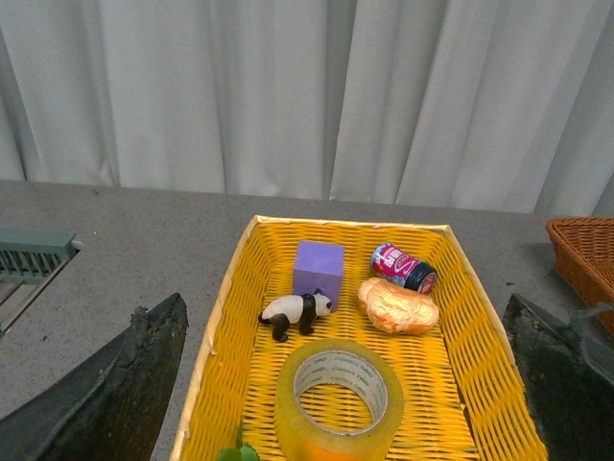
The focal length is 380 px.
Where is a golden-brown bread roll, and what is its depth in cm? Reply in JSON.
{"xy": [395, 309], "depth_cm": 42.4}
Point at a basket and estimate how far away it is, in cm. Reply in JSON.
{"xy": [582, 240], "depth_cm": 58.4}
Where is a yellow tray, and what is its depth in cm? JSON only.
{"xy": [457, 372], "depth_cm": 41.0}
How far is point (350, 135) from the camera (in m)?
0.642
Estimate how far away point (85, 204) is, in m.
0.686
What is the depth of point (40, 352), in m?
0.418
